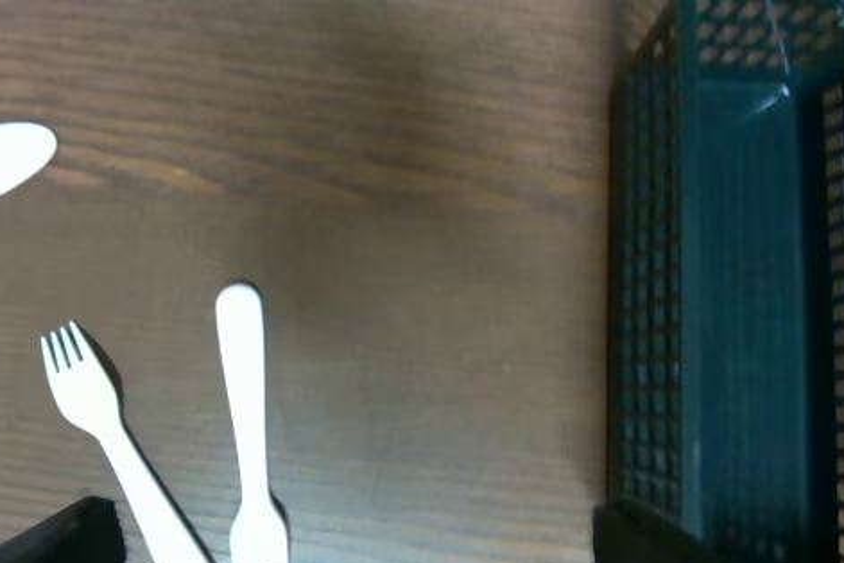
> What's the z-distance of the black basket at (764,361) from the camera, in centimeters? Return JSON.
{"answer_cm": 29.6}
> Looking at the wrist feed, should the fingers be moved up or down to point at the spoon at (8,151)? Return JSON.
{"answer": "up"}
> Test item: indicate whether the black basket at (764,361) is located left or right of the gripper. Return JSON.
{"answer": "right"}
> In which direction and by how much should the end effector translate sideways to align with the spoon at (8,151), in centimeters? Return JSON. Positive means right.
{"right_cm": -17.3}
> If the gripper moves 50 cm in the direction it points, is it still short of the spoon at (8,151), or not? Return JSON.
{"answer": false}
